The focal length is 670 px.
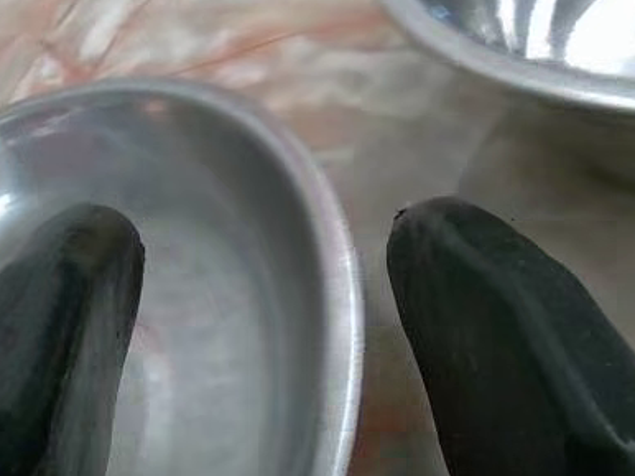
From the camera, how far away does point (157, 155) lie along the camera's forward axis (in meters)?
0.171

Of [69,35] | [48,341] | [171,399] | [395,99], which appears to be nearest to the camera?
[48,341]

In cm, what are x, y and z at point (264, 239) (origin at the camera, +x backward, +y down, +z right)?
(-14.1, 0.0, -1.1)

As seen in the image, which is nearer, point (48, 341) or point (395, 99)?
point (48, 341)

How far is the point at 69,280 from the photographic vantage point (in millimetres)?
69

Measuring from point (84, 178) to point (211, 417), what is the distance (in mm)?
92

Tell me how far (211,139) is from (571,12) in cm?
8.3

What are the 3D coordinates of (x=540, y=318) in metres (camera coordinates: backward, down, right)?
(-0.067, 0.008, 0.022)

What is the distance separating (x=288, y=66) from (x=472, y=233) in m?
0.125

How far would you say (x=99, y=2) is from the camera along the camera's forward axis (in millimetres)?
285

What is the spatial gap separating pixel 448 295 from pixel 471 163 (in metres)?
0.069

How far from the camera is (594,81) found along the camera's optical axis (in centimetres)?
7.5

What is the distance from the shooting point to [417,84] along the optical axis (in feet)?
0.559

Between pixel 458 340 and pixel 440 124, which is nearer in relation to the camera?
pixel 458 340

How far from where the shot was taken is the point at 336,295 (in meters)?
0.115

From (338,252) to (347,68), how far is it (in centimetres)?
8.1

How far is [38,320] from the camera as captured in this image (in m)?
0.062

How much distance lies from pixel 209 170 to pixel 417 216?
76 mm

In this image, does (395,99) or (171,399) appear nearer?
(171,399)

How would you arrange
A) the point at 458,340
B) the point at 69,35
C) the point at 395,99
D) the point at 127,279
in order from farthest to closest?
the point at 69,35 → the point at 395,99 → the point at 127,279 → the point at 458,340

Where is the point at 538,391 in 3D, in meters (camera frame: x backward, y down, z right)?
(-0.063, 0.014, 0.020)

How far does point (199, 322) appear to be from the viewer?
0.454ft

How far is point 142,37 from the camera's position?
24.9 cm
